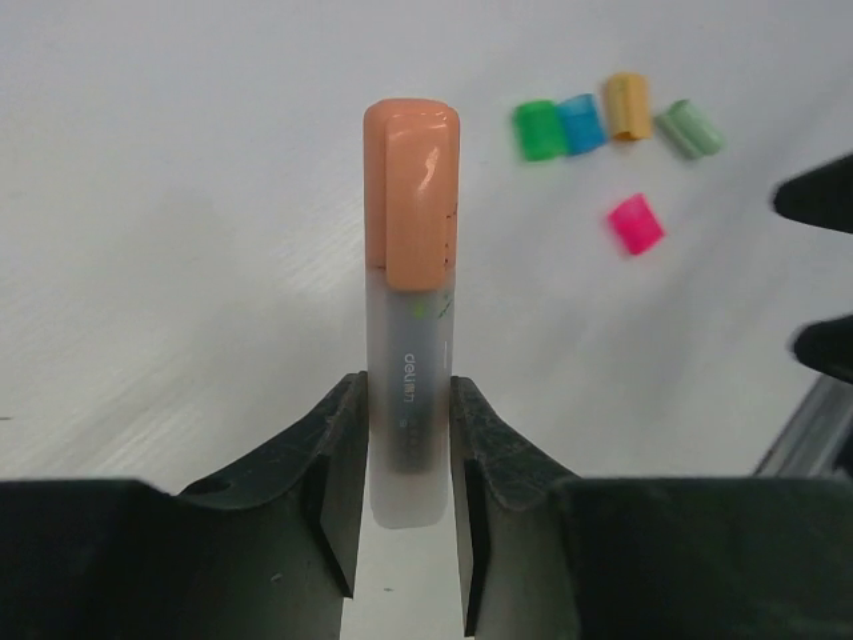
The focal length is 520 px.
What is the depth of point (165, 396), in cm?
22.5
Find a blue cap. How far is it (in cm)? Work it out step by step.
Location: (579, 114)
Edges: (574, 98), (590, 151)
Size in pixels = sqrt((590 - 574)^2 + (151 - 98)^2) = 55 px
Actual size ≈ 3.3 cm
Distance from the camera = focal length * actual size / size in pixels = 520 * 3.3 / 55 = 31.2 cm
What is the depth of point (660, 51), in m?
0.346
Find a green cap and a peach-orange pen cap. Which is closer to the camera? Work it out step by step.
Green cap: pixel (537, 123), depth ≈ 29.3 cm
Peach-orange pen cap: pixel (409, 132), depth ≈ 11.7 cm
Depths: 11.7 < 29.3
Answer: peach-orange pen cap
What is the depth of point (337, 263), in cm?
25.8
